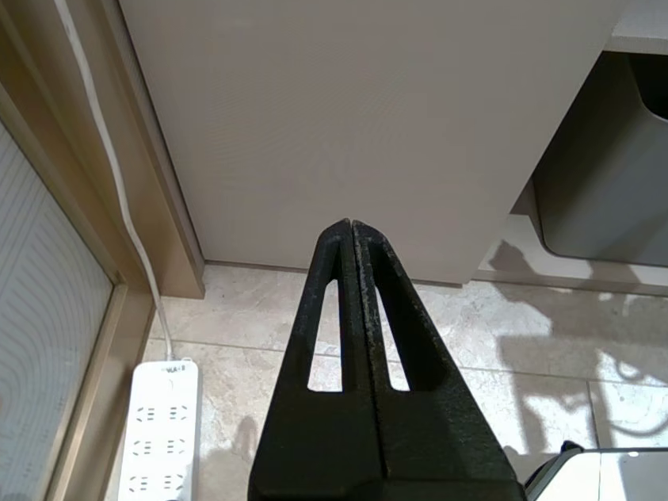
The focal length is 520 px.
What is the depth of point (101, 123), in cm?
43.8
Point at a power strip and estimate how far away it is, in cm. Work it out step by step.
Location: (164, 411)
Edges: (124, 437), (197, 442)
Size in the image = √((197 - 124)² + (442 - 437)²) = 73 px
True size ≈ 9.5 cm
Distance from the camera = focal length × true size / size in the image = 520 × 9.5 / 73 = 67.7 cm
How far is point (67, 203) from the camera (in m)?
0.53
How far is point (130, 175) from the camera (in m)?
0.56
